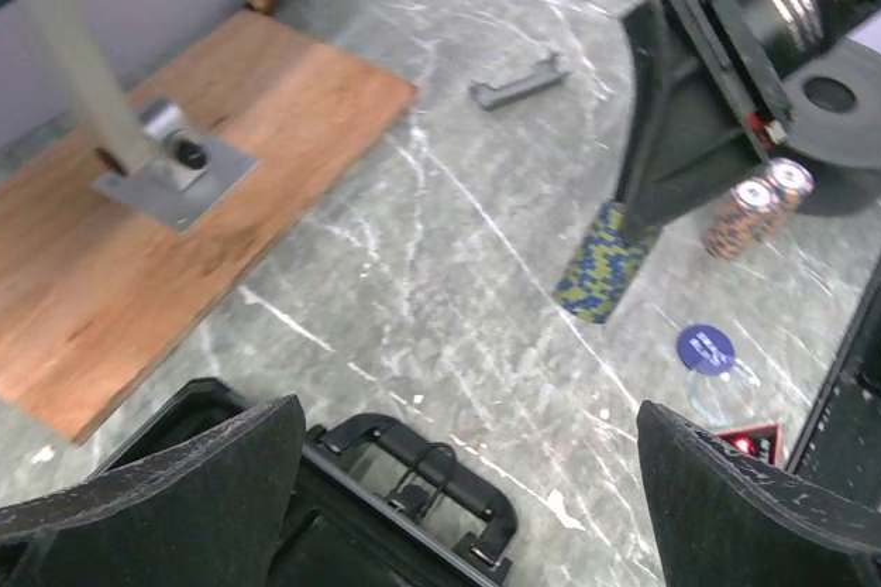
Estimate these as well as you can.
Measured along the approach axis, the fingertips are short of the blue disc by 23.7 cm.
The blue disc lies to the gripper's right.
